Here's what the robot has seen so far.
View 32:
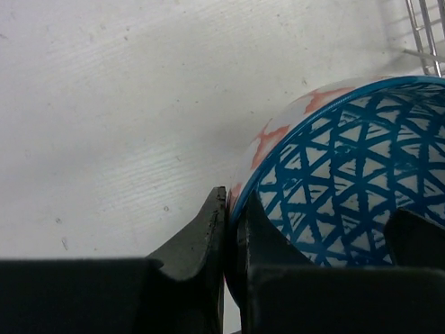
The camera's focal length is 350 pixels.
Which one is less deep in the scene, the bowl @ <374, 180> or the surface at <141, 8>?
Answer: The bowl @ <374, 180>.
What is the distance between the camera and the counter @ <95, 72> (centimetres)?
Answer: 27.8cm.
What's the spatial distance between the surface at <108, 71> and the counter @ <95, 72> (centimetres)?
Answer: 1.0cm.
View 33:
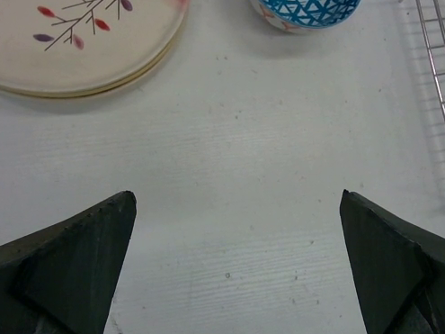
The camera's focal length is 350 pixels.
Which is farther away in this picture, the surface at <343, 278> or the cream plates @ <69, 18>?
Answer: The surface at <343, 278>.
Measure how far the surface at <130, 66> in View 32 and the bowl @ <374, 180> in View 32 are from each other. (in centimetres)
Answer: 20.3cm.
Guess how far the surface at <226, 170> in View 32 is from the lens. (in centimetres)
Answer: 30.3cm.
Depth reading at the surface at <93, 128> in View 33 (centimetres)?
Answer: 30.9cm.
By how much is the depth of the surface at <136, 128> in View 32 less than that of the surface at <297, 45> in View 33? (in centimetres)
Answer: 6.0cm.
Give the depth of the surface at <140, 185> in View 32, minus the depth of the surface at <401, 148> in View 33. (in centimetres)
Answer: -5.6cm.
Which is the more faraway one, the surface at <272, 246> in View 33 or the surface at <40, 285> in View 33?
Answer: The surface at <272, 246> in View 33.
